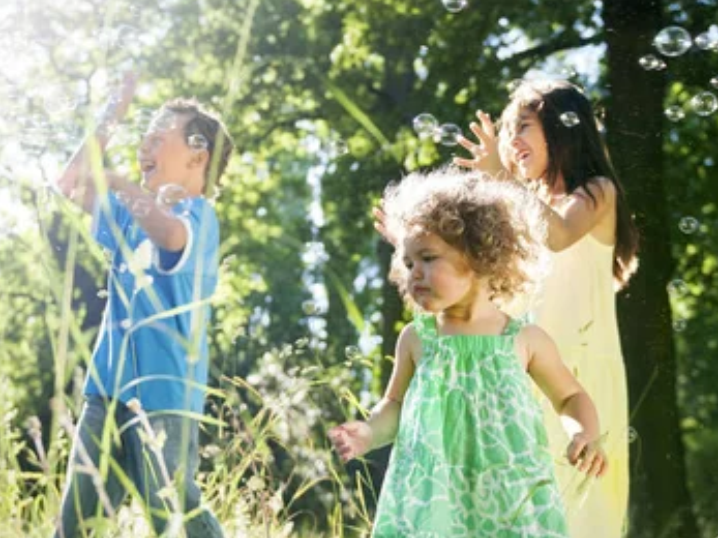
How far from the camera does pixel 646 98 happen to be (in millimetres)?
10865

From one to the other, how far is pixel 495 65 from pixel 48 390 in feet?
35.0

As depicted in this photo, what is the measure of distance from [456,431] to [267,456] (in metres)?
0.47

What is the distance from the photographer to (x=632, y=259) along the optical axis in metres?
4.97

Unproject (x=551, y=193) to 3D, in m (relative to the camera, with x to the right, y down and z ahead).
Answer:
(0.65, -0.26, 4.60)

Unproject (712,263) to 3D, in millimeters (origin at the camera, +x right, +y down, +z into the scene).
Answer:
(3761, -52, 14418)

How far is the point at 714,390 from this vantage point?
21361 millimetres

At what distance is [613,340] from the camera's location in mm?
4666

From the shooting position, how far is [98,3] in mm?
17120

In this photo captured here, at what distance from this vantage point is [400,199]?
11.1ft

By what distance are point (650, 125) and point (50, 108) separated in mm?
7277

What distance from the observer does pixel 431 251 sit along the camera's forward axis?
10.8 feet

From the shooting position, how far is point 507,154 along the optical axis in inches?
180

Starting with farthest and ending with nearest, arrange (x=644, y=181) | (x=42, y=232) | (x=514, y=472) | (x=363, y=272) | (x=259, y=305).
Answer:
(x=259, y=305) → (x=363, y=272) → (x=644, y=181) → (x=514, y=472) → (x=42, y=232)

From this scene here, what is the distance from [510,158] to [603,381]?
0.82 meters

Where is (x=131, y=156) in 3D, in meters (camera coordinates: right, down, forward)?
(-2.70, -1.34, 15.81)

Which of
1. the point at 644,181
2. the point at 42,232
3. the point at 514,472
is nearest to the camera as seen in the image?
the point at 42,232

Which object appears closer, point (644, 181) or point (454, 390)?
point (454, 390)

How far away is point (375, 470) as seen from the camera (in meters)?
6.39

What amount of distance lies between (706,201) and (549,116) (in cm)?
898

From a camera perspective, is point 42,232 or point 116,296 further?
point 116,296

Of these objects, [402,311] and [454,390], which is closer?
[454,390]

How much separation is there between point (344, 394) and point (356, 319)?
118 centimetres
